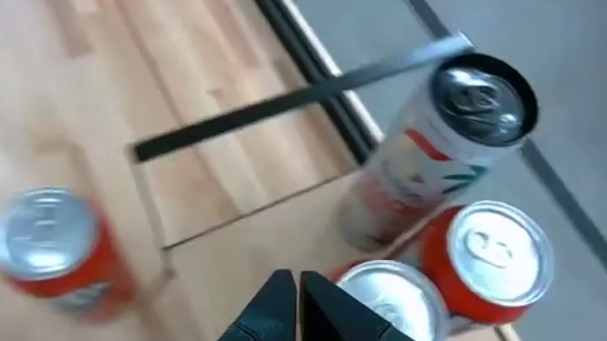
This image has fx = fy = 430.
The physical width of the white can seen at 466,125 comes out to 1.9 inches.
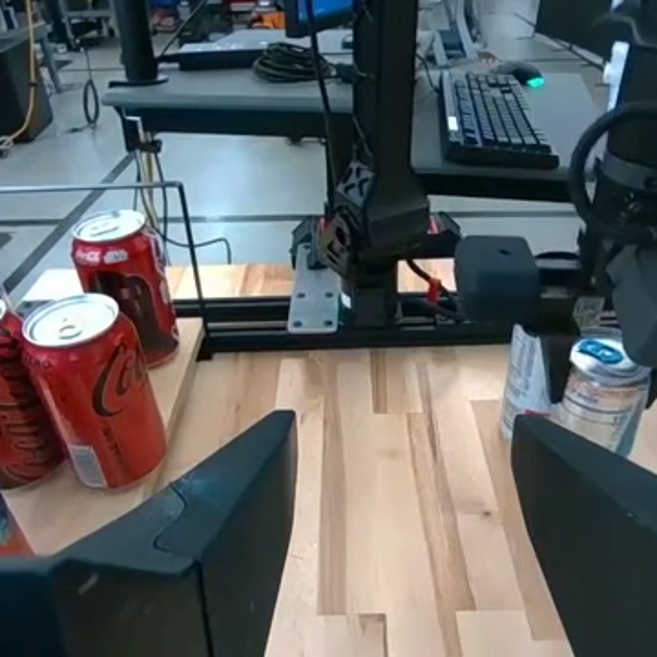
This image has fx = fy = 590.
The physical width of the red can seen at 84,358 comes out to 2.3 inches.
